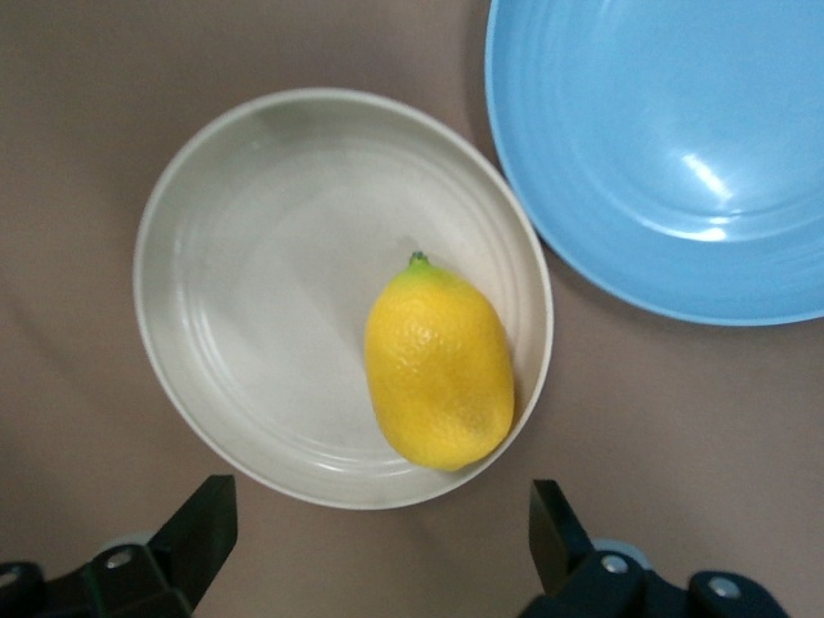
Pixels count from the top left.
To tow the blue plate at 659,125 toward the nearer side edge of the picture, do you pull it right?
yes
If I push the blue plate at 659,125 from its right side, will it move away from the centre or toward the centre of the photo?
toward the centre
